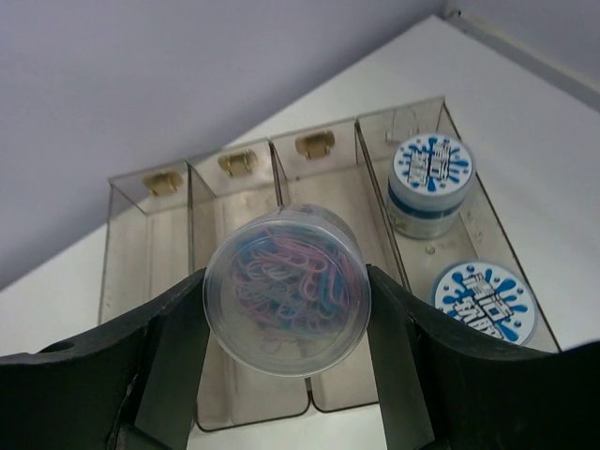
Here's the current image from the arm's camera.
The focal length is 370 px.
Looking through the camera, the blue-topped jar seen at [430, 168] is about 0.280 m away.
The spot at pixel [212, 246] is at a depth of 0.349 m.
Of the spot at pixel [523, 264] and the paper-clip jar seen at [286, 282], the camera is closer to the paper-clip jar seen at [286, 282].
